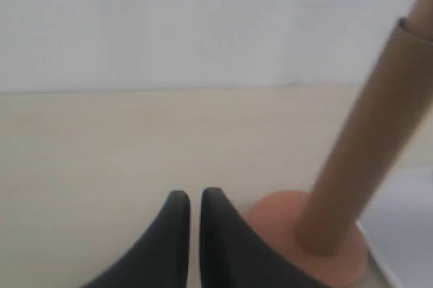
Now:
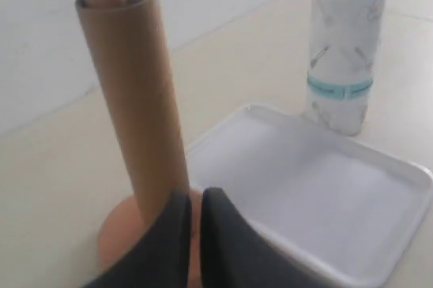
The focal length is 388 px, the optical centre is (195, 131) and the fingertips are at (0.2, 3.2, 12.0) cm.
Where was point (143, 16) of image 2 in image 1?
out of view
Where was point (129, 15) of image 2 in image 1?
out of view
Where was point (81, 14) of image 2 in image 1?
[395, 32]
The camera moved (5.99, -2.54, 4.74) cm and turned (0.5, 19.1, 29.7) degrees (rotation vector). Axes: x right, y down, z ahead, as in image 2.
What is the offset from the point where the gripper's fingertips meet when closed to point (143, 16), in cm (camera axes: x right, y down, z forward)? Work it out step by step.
Same point in image 1: out of view, so can't triangulate
Estimated depth ≈ 22.5 cm
Right of the camera = (x − centre x) × depth / focal length = (143 − 195) × 22.5 / 388 = -3.0 cm
Down from the camera = (y − centre y) × depth / focal length = (16 − 131) × 22.5 / 388 = -6.7 cm
Offset = (right, down, depth) − fingertips = (-3.0, -6.7, 22.5) − (0.2, 3.2, 12.0) = (-3.2, -9.9, 10.5) cm
Is that point where the fingertips would close? no
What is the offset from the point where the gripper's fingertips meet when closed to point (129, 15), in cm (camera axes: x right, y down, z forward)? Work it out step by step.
Same point in image 1: out of view, so can't triangulate
Estimated depth ≈ 22.1 cm
Right of the camera = (x − centre x) × depth / focal length = (129 − 195) × 22.1 / 388 = -3.8 cm
Down from the camera = (y − centre y) × depth / focal length = (15 − 131) × 22.1 / 388 = -6.6 cm
Offset = (right, down, depth) − fingertips = (-3.8, -6.6, 22.1) − (0.2, 3.2, 12.0) = (-4.0, -9.8, 10.1) cm
Is that point where the fingertips would close? no
